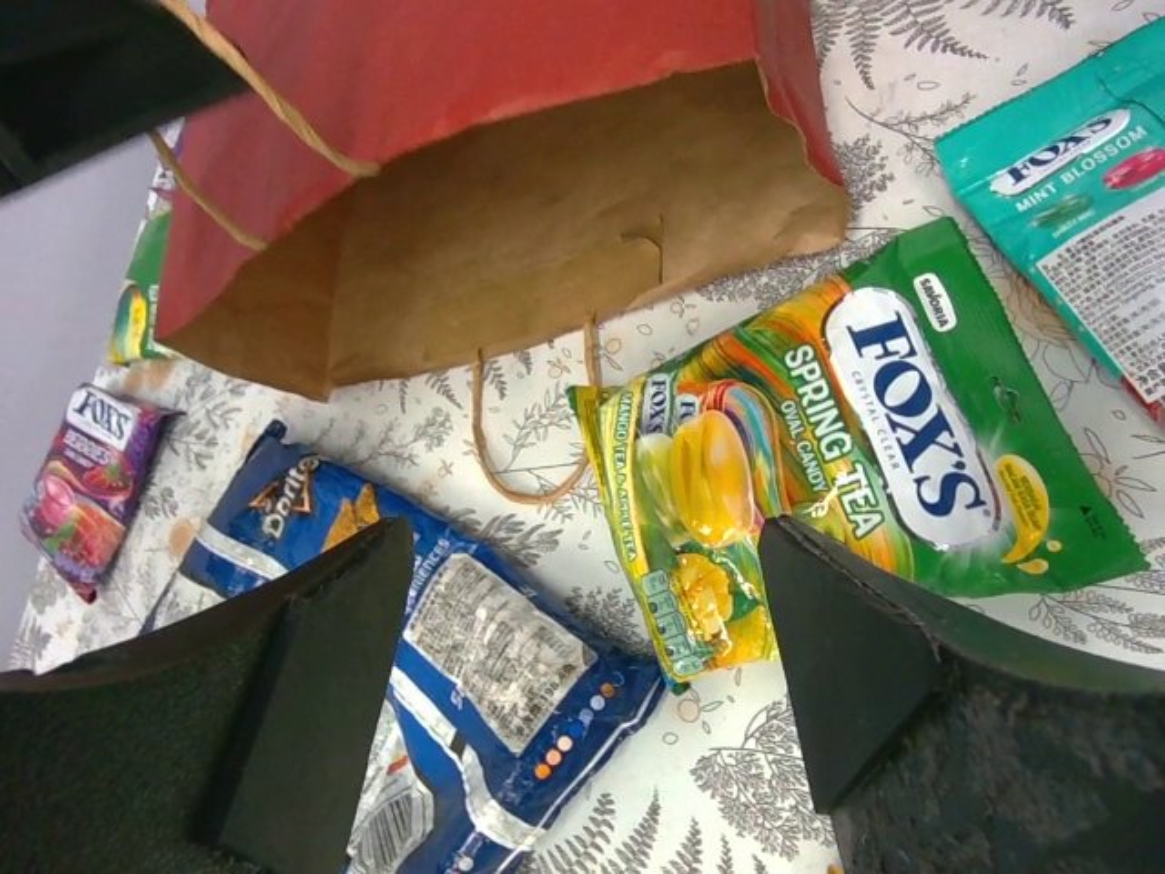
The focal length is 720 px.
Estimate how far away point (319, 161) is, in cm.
27.2
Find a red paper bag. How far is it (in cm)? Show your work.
Location: (585, 159)
Opposite edges: (177, 198), (845, 198)
Size in the image = 845 - 177 = 668 px
Actual size: about 32.3 cm
Distance from the camera = focal length * actual size / size in the image = 720 * 32.3 / 668 = 34.8 cm
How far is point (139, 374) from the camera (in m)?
0.587
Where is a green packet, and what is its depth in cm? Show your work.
Location: (876, 408)
Opposite edges: (633, 584), (1041, 392)
Size in the image = sqrt((1041 - 633)^2 + (584 - 392)^2) = 451 px
Actual size: about 15.9 cm
Distance from the camera = focal length * actual size / size in the image = 720 * 15.9 / 451 = 25.4 cm
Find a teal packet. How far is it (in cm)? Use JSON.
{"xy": [1058, 172], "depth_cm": 24.5}
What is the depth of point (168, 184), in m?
0.607
